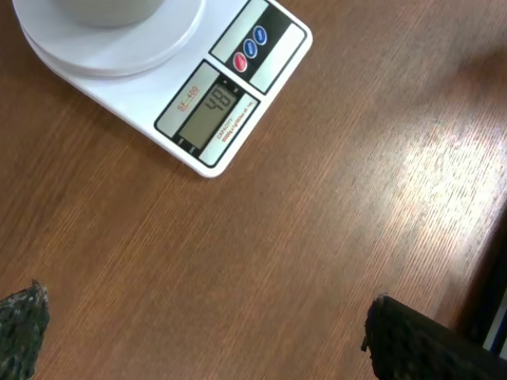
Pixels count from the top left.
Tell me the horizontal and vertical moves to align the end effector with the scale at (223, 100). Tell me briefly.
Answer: About 8 mm right and 17 mm up.
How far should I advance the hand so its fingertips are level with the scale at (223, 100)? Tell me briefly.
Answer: Around 199 mm to go.
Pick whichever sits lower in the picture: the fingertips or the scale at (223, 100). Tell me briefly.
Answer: The fingertips are lower in the picture.
